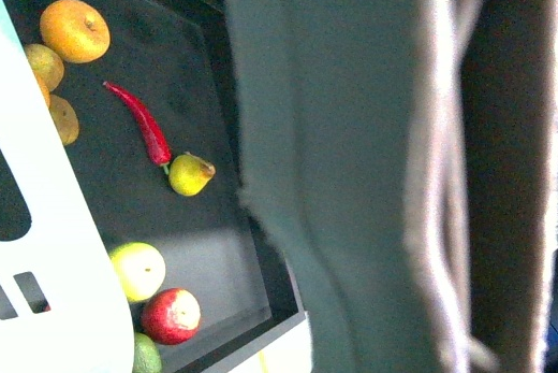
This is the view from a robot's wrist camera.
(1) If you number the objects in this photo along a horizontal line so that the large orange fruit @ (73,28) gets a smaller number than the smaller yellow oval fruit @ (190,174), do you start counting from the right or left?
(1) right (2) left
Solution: 2
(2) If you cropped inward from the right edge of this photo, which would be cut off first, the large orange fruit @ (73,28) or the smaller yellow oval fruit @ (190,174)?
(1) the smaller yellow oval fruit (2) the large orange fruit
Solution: 1
